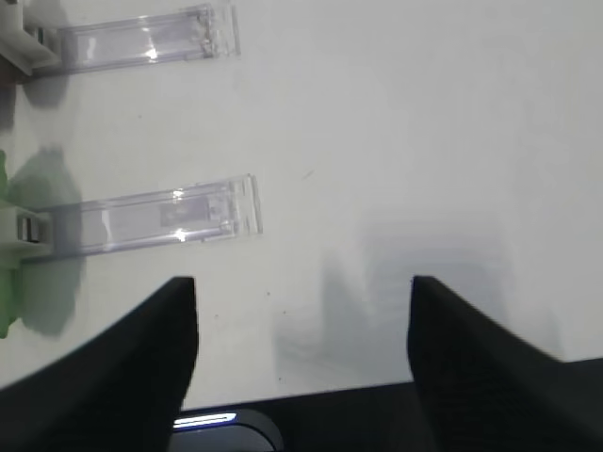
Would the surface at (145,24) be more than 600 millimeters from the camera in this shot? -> No.
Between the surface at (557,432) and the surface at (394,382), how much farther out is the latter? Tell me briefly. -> About 217 millimeters further away.
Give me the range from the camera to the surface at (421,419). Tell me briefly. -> Depth: 272 millimeters.
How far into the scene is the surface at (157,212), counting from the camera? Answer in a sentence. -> It's 295 millimeters away.
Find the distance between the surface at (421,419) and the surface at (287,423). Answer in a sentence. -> My estimate is 78 millimeters.
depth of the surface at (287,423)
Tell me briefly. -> 271 millimeters from the camera.
